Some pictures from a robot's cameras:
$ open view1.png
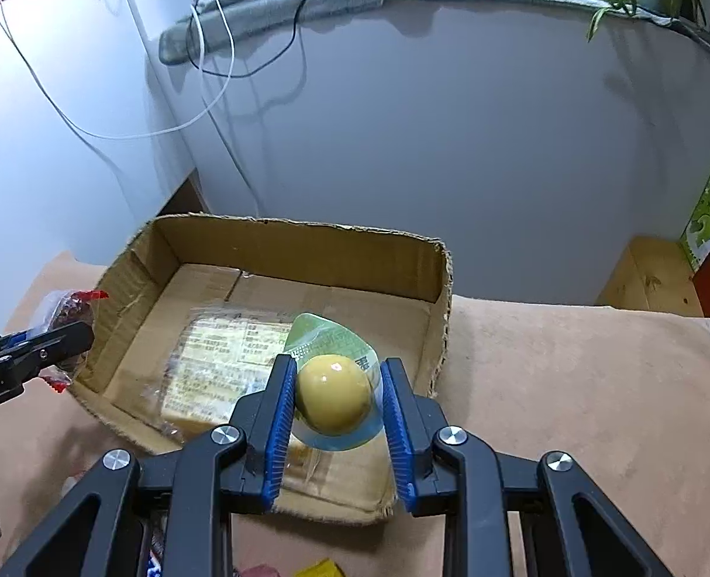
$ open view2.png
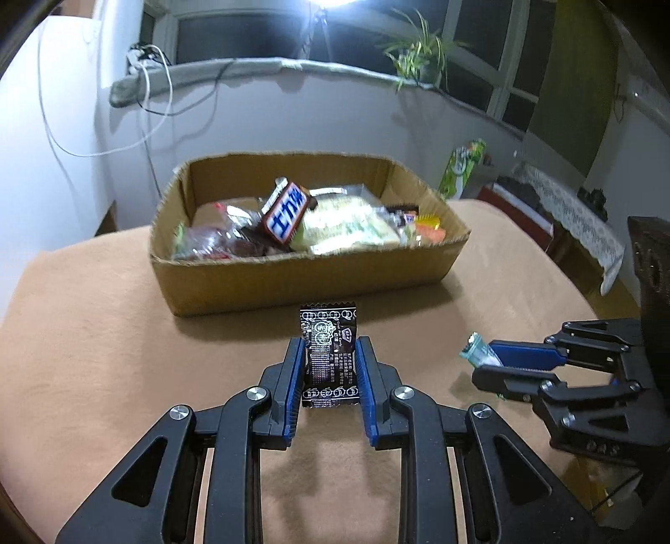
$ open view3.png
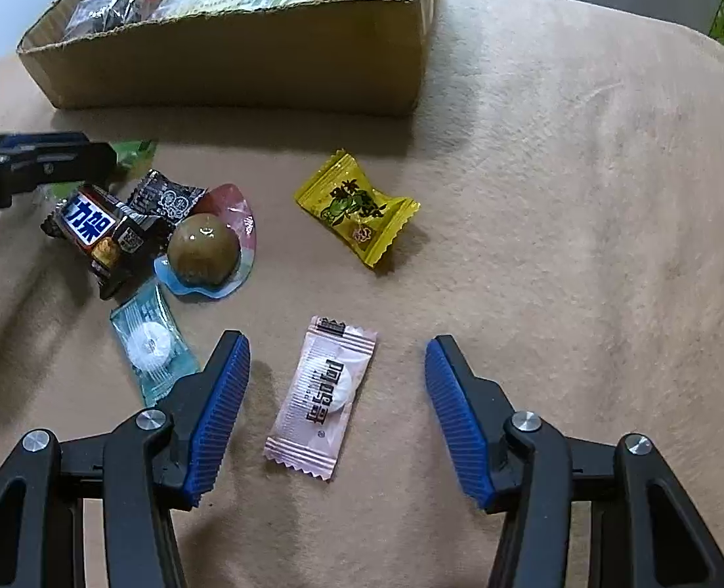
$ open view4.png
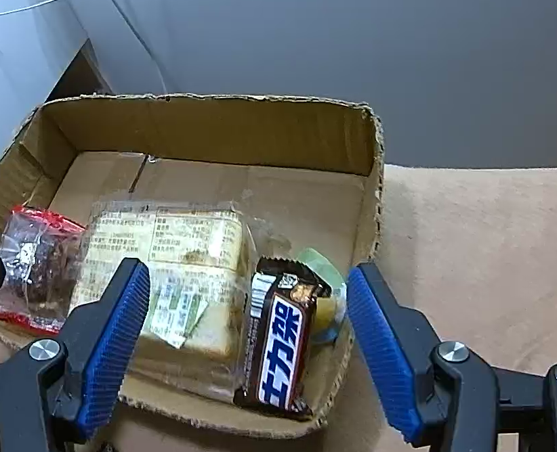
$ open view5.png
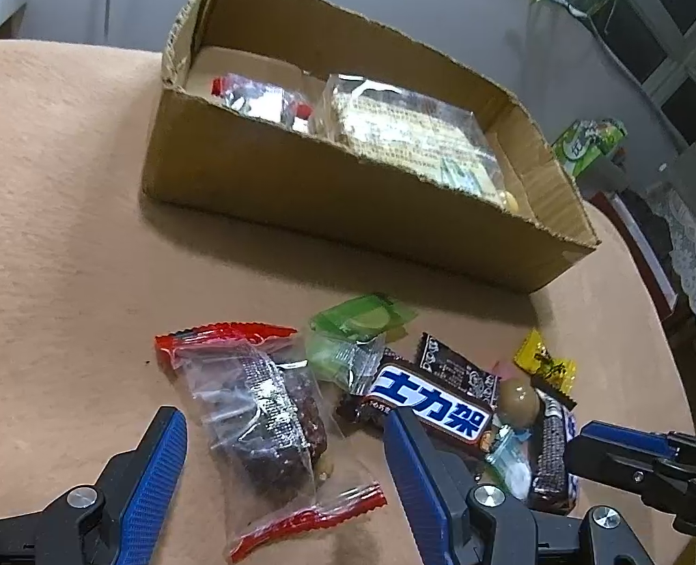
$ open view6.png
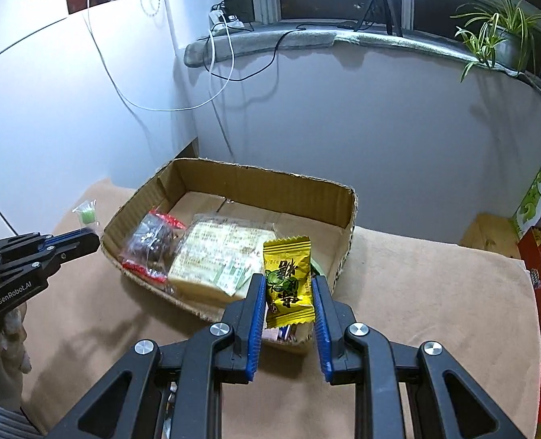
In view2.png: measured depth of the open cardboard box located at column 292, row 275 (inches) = 6.4
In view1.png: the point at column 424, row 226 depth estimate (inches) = 28.3
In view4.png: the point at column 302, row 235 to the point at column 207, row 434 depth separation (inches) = 1.7
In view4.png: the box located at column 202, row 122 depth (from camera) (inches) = 10.2
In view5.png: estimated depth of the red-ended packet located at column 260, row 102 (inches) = 6.9
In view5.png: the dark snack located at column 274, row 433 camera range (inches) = 4.6
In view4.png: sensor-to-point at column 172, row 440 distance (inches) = 8.2
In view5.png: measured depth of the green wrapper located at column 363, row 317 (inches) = 7.1
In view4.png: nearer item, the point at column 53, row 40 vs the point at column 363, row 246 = point at column 363, row 246
